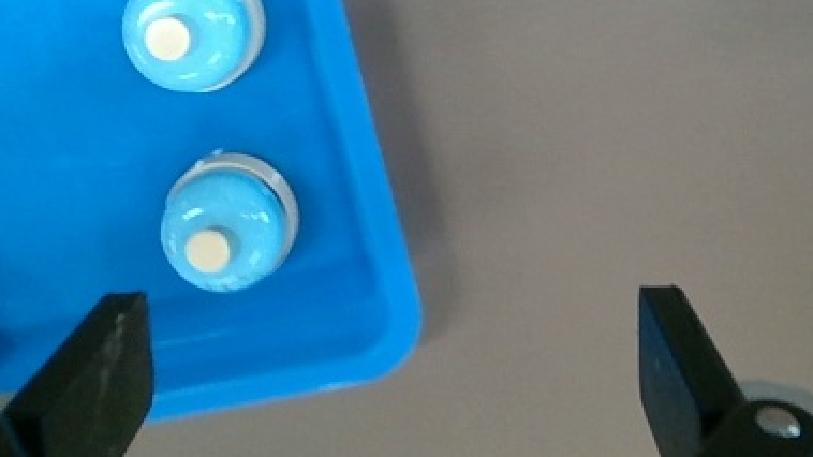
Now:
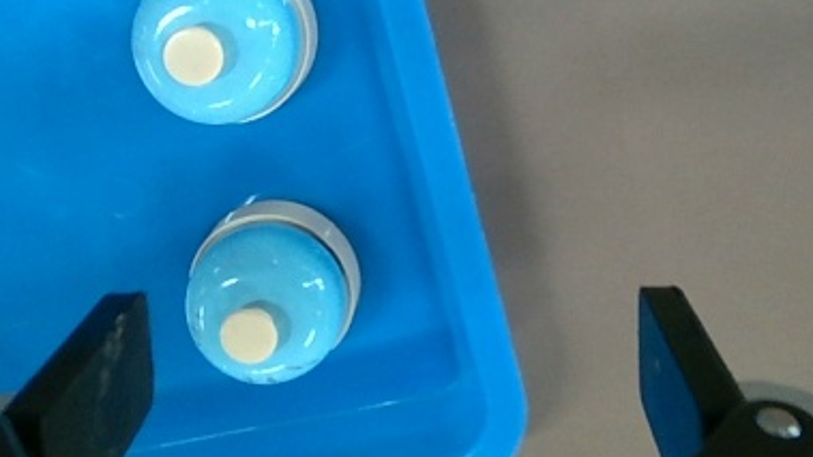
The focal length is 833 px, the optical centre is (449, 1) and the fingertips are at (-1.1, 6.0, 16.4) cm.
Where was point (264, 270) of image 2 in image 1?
[222, 204]
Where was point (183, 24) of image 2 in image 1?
[160, 15]
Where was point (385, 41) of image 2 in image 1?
[313, 33]
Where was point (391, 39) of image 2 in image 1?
[317, 32]
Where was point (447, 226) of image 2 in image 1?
[358, 171]
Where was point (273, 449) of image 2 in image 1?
[228, 345]
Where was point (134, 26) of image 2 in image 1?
[124, 16]
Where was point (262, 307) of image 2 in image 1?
[219, 231]
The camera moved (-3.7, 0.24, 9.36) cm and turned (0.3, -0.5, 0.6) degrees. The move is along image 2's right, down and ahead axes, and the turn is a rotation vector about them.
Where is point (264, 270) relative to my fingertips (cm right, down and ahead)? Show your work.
Same point in image 1: (222, 204)
Lens distortion: small
Corrected for the turn = (222, 204) rotated by (-0.3, 0.5, -0.6) degrees = (232, 210)
Disparity in y = 210 − 270 = -60 px
Pixels from centre = 210 − 1 = 209 px
Depth = (focal length × move down − pixels from centre × move ahead) ÷ disparity = (833 × 0.24 − 209 × 9.36) ÷ (-60) = (199.92 − 1956.24) ÷ (-60) = -1756.32 ÷ (-60) = 29.3 cm
Right of the camera = (x − centre x) × depth ÷ focal length = (264 − 449) × 29.3 ÷ 833 = -6.5 cm
Down from the camera = (y − centre y) × depth ÷ focal length = (270 − 1) × 29.3 ÷ 833 = 9.5 cm
From the fingertips = (right, down, depth) − fingertips = (-6.5, 9.5, 29.3) − (-1.1, 6.0, 16.4) = (-5.4, 3.5, 12.9) cm
Is that point where the fingertips would close? no
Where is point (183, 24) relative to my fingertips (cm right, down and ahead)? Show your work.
Same point in image 1: (160, 15)
Lens distortion: small, but the shift is too small to rely on once the turn is undone
Estimated depth ≈ 27.4 cm
Right of the camera = (x − centre x) × depth ÷ focal length = (183 − 449) × 27.4 ÷ 833 = -8.7 cm
Down from the camera = (y − centre y) × depth ÷ focal length = (24 − 1) × 27.4 ÷ 833 = 0.8 cm
From the fingertips = (right, down, depth) − fingertips = (-8.7, 0.8, 27.4) − (-1.1, 6.0, 16.4) = (-7.6, -5.2, 11.0) cm
Is that point where the fingertips would close? no
